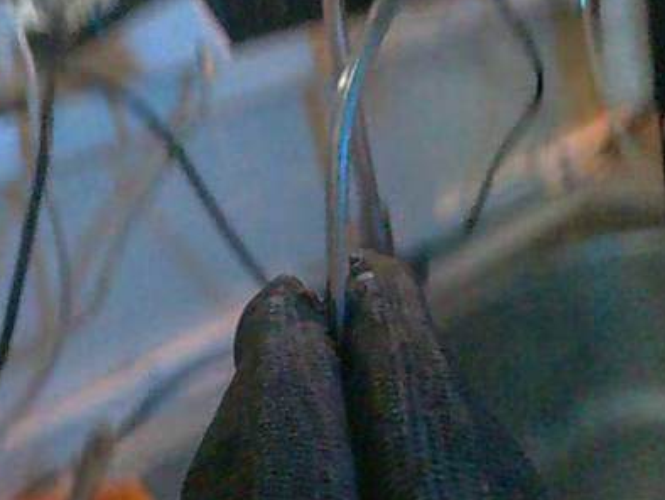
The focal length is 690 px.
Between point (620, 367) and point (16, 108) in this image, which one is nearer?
point (16, 108)

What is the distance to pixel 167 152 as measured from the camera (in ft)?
1.578

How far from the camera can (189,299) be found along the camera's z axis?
0.513m

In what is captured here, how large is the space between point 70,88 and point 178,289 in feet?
0.538

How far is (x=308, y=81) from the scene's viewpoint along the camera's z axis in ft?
1.772

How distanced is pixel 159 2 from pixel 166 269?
18.7 cm

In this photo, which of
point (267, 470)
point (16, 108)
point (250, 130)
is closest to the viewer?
point (267, 470)

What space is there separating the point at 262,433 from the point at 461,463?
1.8 cm

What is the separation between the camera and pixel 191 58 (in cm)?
45.8

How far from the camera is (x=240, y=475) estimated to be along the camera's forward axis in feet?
0.197

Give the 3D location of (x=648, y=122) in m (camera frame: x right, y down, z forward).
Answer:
(0.315, -0.127, 0.713)

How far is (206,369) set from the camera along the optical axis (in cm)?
51.9

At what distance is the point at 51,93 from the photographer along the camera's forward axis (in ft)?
1.379

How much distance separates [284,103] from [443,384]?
48.4 centimetres

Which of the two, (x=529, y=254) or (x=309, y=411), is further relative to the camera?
(x=529, y=254)

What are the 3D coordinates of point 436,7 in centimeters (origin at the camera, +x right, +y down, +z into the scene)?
(9.0, -21.4, 61.8)

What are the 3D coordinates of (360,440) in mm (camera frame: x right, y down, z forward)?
(3, 19, 67)

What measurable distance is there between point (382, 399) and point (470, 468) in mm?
11

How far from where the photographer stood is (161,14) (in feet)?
1.474

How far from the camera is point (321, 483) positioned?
0.060 meters

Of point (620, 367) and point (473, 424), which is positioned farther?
point (620, 367)

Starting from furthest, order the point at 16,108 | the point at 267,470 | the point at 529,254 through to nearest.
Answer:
the point at 529,254, the point at 16,108, the point at 267,470

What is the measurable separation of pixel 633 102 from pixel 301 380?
0.742 metres
